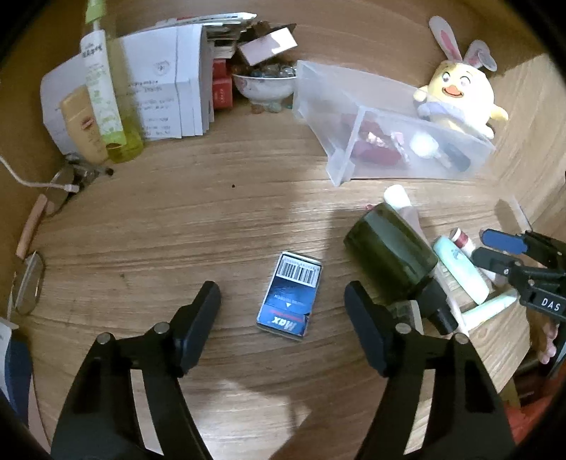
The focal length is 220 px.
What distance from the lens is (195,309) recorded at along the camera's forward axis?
86 mm

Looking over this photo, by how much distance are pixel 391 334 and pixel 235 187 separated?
15.6cm

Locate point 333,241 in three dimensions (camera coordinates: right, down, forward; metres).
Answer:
(0.037, 0.009, 0.155)

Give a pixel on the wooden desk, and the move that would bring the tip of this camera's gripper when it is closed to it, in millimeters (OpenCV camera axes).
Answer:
(177, 230), offset (-78, -34, 18)

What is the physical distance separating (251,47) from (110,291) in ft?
1.004

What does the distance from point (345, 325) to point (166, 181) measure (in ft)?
0.618

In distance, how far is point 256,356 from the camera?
10.5cm

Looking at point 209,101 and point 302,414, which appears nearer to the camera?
point 302,414

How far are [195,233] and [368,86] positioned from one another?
0.995 ft

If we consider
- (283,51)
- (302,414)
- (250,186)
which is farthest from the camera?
(283,51)

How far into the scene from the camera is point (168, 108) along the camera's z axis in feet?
0.605

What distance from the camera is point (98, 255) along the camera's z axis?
0.415 ft

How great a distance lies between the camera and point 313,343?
112 millimetres

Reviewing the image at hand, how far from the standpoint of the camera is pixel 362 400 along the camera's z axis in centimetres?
9.0

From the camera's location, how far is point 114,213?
15.1cm

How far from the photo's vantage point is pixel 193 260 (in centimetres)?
13.6

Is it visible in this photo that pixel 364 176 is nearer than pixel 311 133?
Yes

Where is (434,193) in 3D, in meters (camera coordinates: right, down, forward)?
(0.175, -0.041, 0.204)
